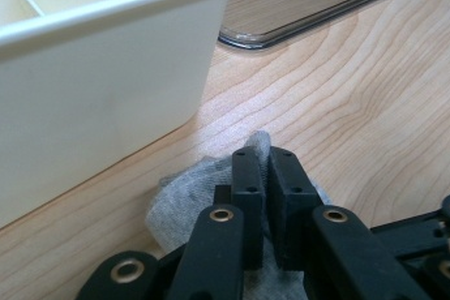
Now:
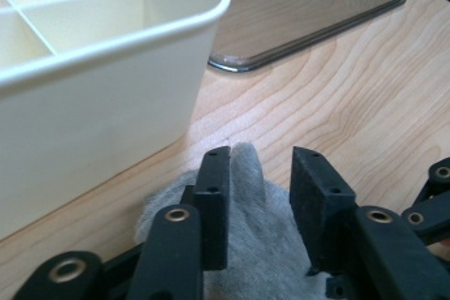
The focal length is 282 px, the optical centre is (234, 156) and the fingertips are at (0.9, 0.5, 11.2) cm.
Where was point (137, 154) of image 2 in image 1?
[144, 138]
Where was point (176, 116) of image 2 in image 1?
[185, 96]
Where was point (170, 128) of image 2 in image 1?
[178, 110]
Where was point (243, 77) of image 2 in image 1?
[257, 55]
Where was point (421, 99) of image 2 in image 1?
out of view
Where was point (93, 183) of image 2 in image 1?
[98, 167]
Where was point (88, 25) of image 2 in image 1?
out of view
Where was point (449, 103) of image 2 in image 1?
out of view
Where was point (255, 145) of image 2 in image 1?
[269, 128]
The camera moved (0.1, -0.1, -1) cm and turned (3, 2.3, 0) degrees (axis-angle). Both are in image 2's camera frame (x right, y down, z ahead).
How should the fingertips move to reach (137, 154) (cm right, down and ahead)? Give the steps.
Same point in image 1: (144, 138)
Lens distortion: small
Without the rotation = (144, 138) rotated by (-3, -2.3, 0) degrees = (132, 153)
Parallax in x = 132 − 137 = -5 px, too small to triangulate
Estimated depth ≈ 12.8 cm
Right of the camera = (x − centre x) × depth ÷ focal length = (137 − 234) × 12.8 ÷ 282 = -4.4 cm
Down from the camera = (y − centre y) × depth ÷ focal length = (154 − 156) × 12.8 ÷ 282 = -0.1 cm
From the fingertips = (right, down, depth) − fingertips = (-4.4, -0.1, 12.8) − (0.9, 0.5, 11.2) = (-5.3, -0.6, 1.6) cm
Is that point where the fingertips would close? no
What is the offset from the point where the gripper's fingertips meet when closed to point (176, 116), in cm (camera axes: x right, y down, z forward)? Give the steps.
Same point in image 1: (185, 96)
Lens distortion: small
Without the rotation = (185, 96) rotated by (-3, -2.3, 0) degrees = (174, 111)
Parallax in y = 111 − 116 = -5 px, too small to triangulate
Estimated depth ≈ 12.7 cm
Right of the camera = (x − centre x) × depth ÷ focal length = (176 − 234) × 12.7 ÷ 282 = -2.6 cm
Down from the camera = (y − centre y) × depth ÷ focal length = (116 − 156) × 12.7 ÷ 282 = -1.8 cm
From the fingertips = (right, down, depth) − fingertips = (-2.6, -1.8, 12.7) − (0.9, 0.5, 11.2) = (-3.5, -2.3, 1.5) cm
Is that point where the fingertips would close? no
